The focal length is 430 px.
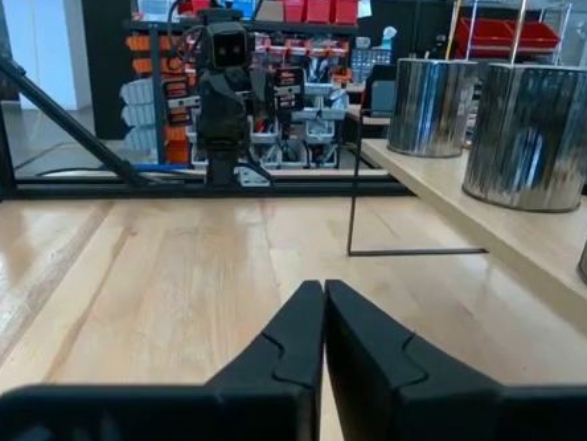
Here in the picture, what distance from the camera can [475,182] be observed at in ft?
1.008

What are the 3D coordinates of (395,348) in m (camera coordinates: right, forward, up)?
(0.016, 0.069, -0.021)

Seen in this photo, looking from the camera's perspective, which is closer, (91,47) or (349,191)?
(349,191)

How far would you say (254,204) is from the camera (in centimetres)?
71.8

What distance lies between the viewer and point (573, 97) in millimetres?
256

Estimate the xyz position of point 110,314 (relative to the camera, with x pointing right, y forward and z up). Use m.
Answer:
(-0.178, 0.411, -0.091)

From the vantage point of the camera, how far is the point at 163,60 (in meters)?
2.645

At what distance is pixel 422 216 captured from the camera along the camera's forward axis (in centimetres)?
70.8

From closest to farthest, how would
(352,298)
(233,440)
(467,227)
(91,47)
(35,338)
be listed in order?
(233,440) → (352,298) → (467,227) → (35,338) → (91,47)

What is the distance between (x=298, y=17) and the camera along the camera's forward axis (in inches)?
90.79

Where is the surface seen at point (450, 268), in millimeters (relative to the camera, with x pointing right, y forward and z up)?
(193, 536, -59)

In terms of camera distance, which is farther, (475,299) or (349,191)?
(349,191)

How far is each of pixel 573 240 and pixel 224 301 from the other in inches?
12.19

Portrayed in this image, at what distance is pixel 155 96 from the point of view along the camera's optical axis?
8.819 ft

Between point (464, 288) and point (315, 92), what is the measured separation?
2046 millimetres

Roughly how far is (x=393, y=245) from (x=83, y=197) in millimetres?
510

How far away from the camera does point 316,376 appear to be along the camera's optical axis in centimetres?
6.2

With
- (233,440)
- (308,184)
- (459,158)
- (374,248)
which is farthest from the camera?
(308,184)

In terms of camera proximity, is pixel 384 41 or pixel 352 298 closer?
pixel 352 298

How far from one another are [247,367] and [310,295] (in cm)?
3.4

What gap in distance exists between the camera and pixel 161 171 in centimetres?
81.6

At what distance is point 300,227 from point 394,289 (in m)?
0.200

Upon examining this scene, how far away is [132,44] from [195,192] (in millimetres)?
2325
